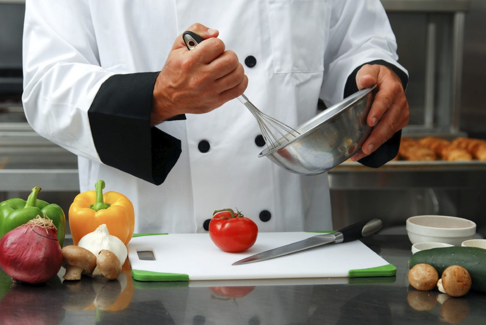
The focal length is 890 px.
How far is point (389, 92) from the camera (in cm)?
132.5
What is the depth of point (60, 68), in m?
1.32
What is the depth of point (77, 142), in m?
1.34
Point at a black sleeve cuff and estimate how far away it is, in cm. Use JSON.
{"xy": [131, 128], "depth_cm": 128.3}
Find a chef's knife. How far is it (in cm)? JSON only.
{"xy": [318, 241], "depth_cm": 128.5}
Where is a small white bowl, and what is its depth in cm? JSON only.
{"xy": [440, 229], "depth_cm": 127.5}
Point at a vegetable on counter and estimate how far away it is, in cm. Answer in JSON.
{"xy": [101, 213], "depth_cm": 124.8}
